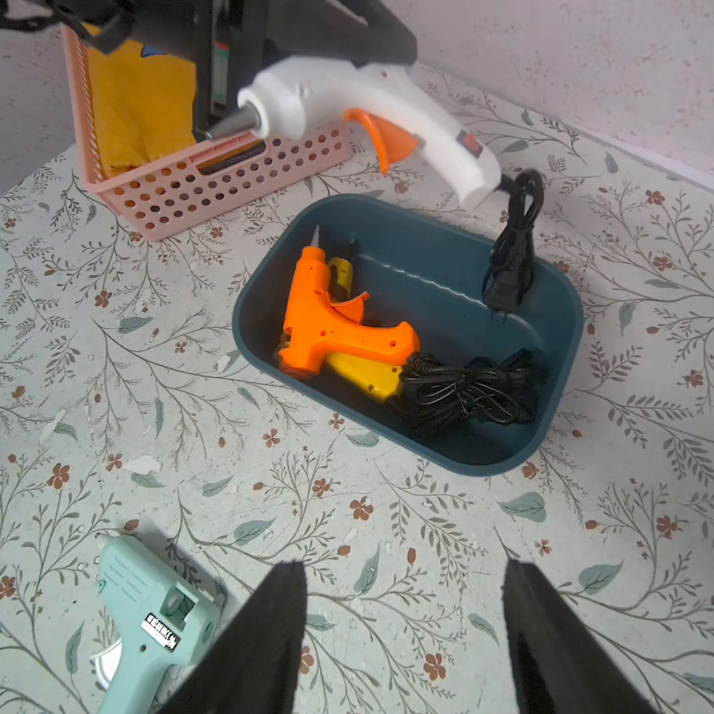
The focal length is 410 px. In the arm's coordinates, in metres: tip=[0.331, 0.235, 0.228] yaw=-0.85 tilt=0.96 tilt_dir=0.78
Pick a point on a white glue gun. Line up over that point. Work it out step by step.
White glue gun: at (309, 92)
Where the gripper would land: (431, 591)
Gap right in the picture ≈ -0.043 m
Gap up in the picture ≈ 0.179 m
Picture right, in the arm's axes = (cos(yaw), sin(yaw)) = (cos(-0.85), sin(-0.85)) = (0.660, -0.751)
Picture up, in the arm's axes = (-sin(yaw), cos(yaw)) = (0.751, 0.660)
Move = gap right × picture right + gap up × picture up = -0.043 × (0.660, -0.751) + 0.179 × (0.751, 0.660) = (0.106, 0.150) m
Target = tip + move = (0.331, 0.235) + (0.106, 0.150) = (0.437, 0.385) m
Length of the move = √(0.106² + 0.150²) = 0.184 m
Lined up already (within 0.02 m)? 0.184 ≥ 0.02, so no
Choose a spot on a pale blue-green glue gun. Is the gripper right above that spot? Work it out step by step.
Pale blue-green glue gun: at (163, 615)
Where the gripper would land: (431, 591)
Gap right in the picture ≈ -0.177 m
Gap up in the picture ≈ -0.014 m
Picture right, in the arm's axes = (cos(yaw), sin(yaw)) = (cos(-0.85), sin(-0.85)) = (0.660, -0.751)
Picture up, in the arm's axes = (-sin(yaw), cos(yaw)) = (0.751, 0.660)
Move = gap right × picture right + gap up × picture up = -0.177 × (0.660, -0.751) + (-0.014) × (0.751, 0.660) = (-0.127, 0.124) m
Target = tip + move = (0.331, 0.235) + (-0.127, 0.124) = (0.204, 0.359) m
Length of the move = √((-0.127)² + 0.124²) = 0.177 m
Lined up (within 0.02 m)? 0.177 ≥ 0.02, so no
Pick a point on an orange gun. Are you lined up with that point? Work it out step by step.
Orange gun: at (321, 324)
Where the gripper would land: (431, 591)
Gap right in the picture ≈ -0.081 m
Gap up in the picture ≈ 0.174 m
Picture right, in the arm's axes = (cos(yaw), sin(yaw)) = (cos(-0.85), sin(-0.85)) = (0.660, -0.751)
Picture up, in the arm's axes = (-sin(yaw), cos(yaw)) = (0.751, 0.660)
Move = gap right × picture right + gap up × picture up = -0.081 × (0.660, -0.751) + 0.174 × (0.751, 0.660) = (0.077, 0.176) m
Target = tip + move = (0.331, 0.235) + (0.077, 0.176) = (0.408, 0.411) m
Length of the move = √(0.077² + 0.176²) = 0.192 m
Lined up (within 0.02 m)? 0.192 ≥ 0.02, so no
